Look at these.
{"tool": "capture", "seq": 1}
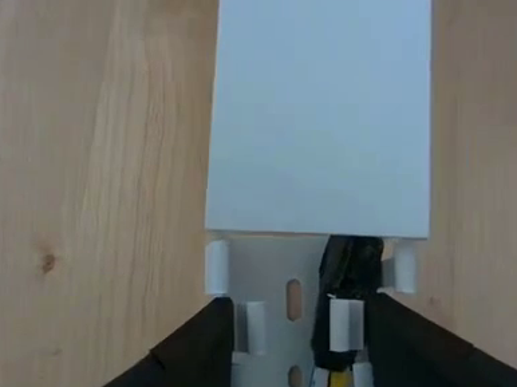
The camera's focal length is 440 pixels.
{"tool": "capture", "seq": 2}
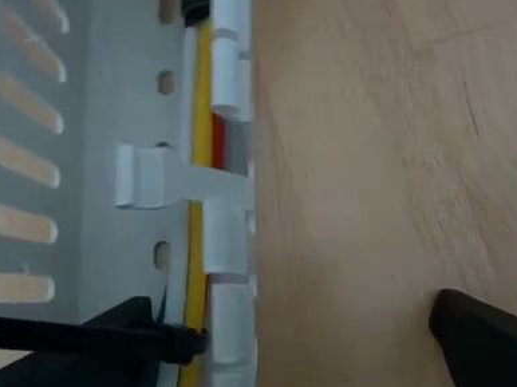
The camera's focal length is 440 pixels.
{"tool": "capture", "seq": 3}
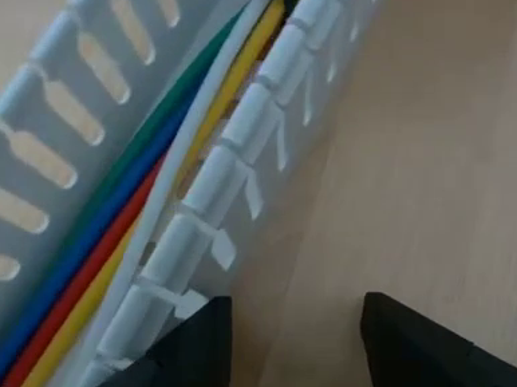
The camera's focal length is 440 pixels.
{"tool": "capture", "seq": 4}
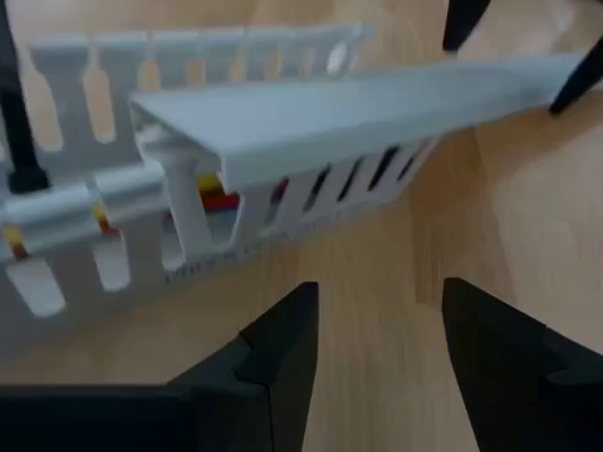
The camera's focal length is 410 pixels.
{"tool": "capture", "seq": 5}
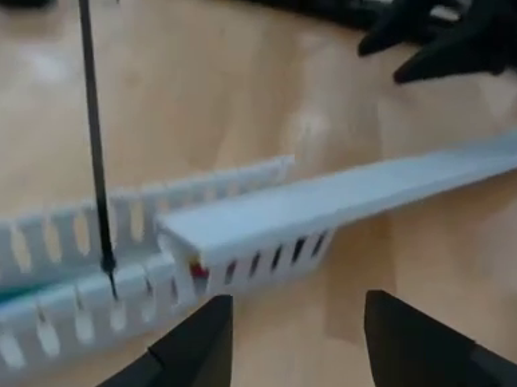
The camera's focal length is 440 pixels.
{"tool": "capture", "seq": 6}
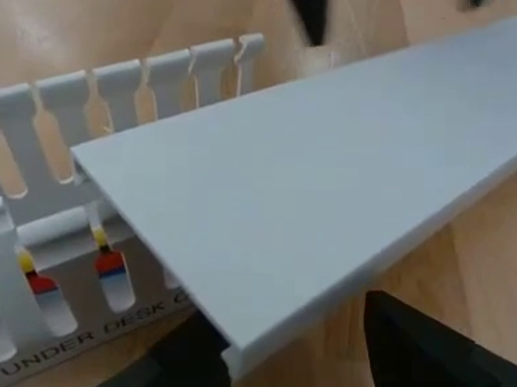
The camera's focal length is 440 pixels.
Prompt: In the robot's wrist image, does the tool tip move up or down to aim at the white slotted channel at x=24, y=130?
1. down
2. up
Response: 2. up

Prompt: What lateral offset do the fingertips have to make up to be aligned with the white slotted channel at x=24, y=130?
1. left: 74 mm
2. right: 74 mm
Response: 1. left: 74 mm

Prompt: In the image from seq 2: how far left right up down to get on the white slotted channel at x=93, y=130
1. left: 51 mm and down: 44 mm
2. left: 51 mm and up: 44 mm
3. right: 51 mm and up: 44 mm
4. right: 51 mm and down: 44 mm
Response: 2. left: 51 mm and up: 44 mm

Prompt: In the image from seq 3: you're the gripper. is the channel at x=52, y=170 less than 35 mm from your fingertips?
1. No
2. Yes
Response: 1. No

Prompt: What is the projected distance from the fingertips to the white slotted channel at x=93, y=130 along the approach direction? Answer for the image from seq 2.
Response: 16 mm

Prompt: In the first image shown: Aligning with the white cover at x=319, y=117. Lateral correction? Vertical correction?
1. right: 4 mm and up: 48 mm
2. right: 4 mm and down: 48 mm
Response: 1. right: 4 mm and up: 48 mm

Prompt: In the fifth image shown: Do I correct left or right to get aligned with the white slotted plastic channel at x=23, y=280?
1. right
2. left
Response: 2. left

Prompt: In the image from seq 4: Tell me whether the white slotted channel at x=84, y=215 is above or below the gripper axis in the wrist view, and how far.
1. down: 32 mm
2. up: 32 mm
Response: 2. up: 32 mm

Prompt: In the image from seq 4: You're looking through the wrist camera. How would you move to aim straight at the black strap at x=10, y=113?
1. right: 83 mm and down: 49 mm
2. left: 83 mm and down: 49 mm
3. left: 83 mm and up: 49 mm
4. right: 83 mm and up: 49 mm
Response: 3. left: 83 mm and up: 49 mm

